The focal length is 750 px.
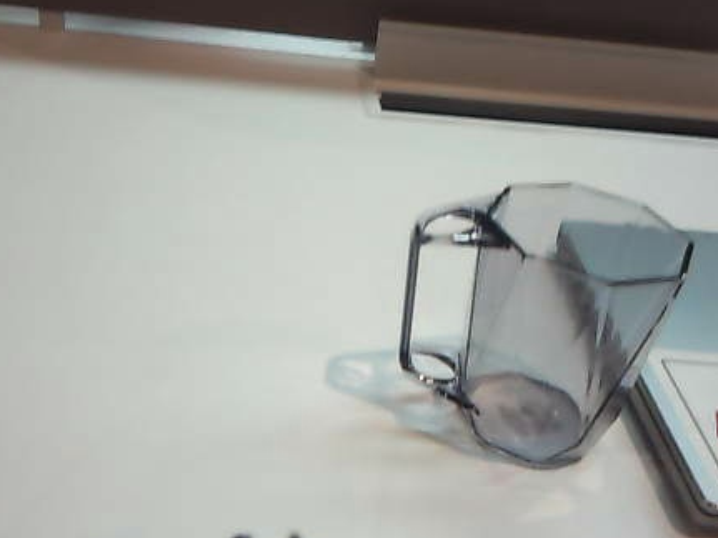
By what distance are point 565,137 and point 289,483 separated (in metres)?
0.46

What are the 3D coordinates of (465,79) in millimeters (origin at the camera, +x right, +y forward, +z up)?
(103, 736, 185)

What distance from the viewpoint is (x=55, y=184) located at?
477 millimetres

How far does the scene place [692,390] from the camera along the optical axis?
0.35 m

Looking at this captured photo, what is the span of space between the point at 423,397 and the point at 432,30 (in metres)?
0.46

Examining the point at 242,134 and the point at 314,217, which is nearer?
the point at 314,217

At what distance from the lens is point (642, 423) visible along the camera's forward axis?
35.6 centimetres

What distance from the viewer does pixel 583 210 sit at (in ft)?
1.04

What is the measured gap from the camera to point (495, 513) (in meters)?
0.30

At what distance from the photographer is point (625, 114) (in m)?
0.73

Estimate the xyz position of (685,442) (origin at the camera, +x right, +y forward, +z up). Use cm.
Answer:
(13.6, 32.1, -7.2)

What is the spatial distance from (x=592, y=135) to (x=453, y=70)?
0.15m

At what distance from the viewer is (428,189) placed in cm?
54.0

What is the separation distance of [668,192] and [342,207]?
263 millimetres

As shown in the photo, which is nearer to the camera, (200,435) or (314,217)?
(200,435)

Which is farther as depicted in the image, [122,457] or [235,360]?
[235,360]

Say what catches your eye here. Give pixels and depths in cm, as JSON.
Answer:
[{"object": "pale table", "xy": [47, 328], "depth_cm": 36.0}]

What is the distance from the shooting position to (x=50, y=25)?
72.6cm
